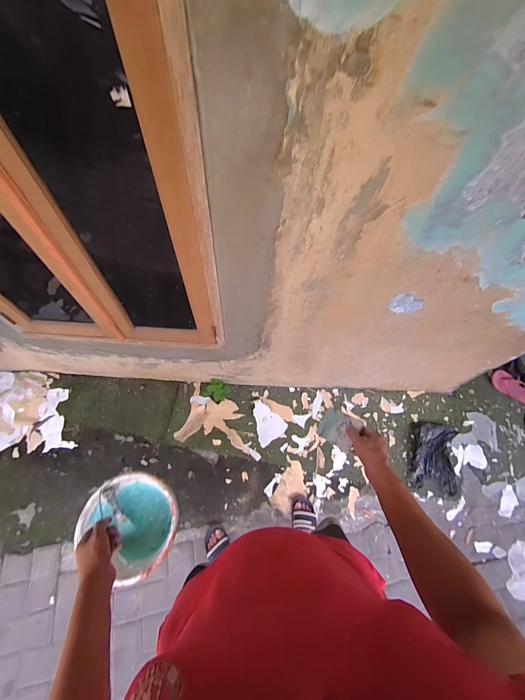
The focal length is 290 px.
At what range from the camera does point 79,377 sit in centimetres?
151.5

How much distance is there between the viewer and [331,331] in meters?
1.028

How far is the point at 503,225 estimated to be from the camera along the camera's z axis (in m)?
0.634

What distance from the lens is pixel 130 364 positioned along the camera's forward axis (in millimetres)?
1394

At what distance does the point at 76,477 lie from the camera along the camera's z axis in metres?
1.407

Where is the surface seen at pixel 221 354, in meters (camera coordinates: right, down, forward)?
(-0.176, 0.018, 1.252)

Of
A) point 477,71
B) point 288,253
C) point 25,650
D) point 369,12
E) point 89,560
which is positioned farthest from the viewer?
point 25,650

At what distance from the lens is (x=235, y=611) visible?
300mm

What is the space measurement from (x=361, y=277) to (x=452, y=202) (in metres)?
0.246

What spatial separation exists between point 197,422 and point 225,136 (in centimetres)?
125.8

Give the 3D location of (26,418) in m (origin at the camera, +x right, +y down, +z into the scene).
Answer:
(-1.203, 0.351, 1.489)

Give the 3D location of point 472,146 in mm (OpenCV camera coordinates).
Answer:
(355, -344, 495)

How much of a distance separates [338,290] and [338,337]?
0.280 meters

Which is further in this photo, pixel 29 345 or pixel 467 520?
pixel 467 520

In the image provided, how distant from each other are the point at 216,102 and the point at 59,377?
1.550 metres

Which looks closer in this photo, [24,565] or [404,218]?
[404,218]

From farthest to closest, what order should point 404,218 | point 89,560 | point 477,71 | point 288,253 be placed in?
1. point 288,253
2. point 404,218
3. point 89,560
4. point 477,71

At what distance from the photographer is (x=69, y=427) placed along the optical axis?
1.472m

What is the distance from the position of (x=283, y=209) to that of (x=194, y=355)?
805mm

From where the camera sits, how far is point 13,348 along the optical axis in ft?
4.217

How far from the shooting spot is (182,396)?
60.07 inches

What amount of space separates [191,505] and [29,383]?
3.451 ft

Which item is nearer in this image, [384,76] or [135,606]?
[384,76]
